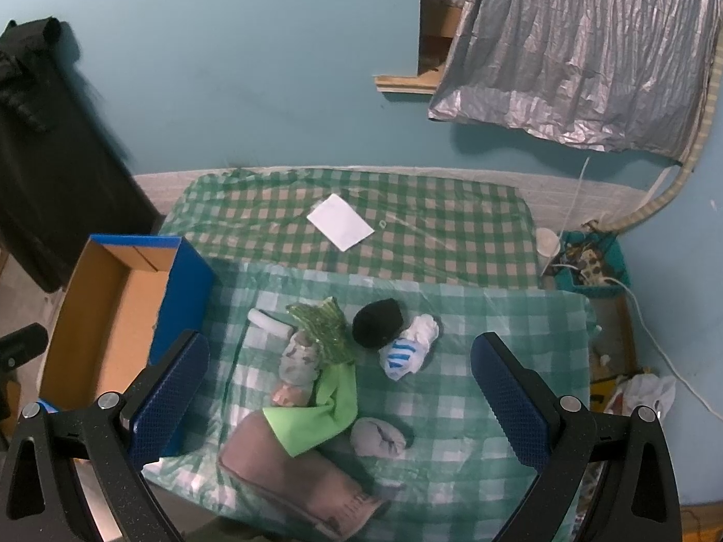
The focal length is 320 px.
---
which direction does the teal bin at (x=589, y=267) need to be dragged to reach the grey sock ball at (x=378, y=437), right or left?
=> Left
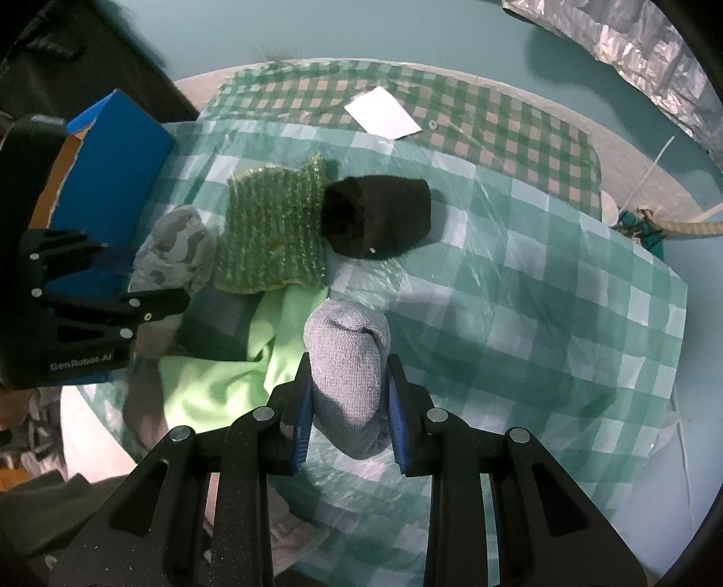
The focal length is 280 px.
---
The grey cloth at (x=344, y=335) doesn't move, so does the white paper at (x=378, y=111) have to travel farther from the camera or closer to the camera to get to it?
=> Closer
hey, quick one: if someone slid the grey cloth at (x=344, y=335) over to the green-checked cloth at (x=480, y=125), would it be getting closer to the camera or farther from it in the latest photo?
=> Farther
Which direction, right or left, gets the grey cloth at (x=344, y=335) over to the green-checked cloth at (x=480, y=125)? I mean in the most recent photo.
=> Right
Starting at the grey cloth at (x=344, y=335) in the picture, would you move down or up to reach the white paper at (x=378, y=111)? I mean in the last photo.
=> Up
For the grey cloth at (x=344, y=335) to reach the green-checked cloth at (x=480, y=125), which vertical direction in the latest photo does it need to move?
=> Up
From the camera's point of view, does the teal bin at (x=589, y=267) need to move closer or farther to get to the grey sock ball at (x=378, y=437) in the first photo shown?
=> Closer
